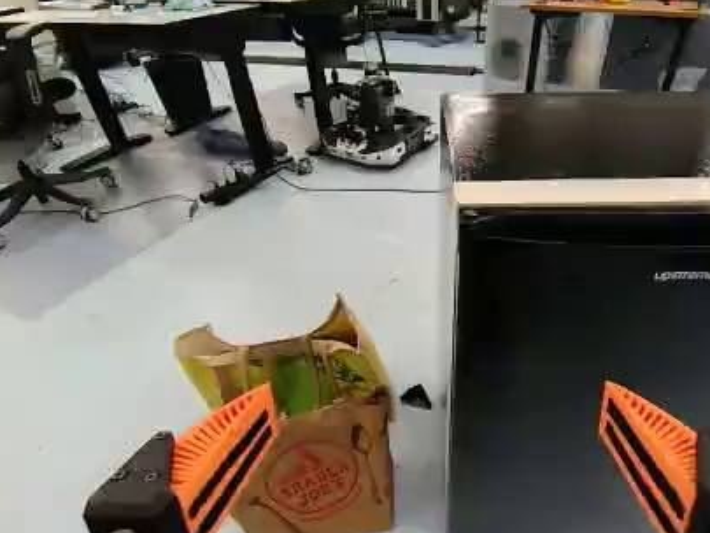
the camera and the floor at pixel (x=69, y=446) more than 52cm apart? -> Yes.
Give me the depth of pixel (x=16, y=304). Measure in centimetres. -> I'd estimate 171.1cm.
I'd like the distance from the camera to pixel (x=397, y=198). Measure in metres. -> Maybe 2.076m.
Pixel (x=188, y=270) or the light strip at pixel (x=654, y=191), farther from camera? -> The more distant is pixel (x=188, y=270).
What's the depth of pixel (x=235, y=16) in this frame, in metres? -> Roughly 1.607m from the viewpoint.
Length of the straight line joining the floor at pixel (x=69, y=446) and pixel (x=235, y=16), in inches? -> Just about 55.9in.
